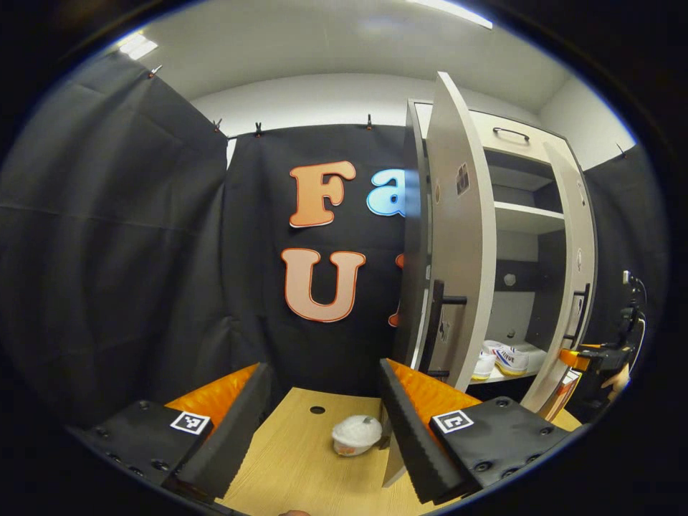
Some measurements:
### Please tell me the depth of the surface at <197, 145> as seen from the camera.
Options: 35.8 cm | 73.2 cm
73.2 cm

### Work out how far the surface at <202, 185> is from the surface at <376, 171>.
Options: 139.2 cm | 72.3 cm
72.3 cm

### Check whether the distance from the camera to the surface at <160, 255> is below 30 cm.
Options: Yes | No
No

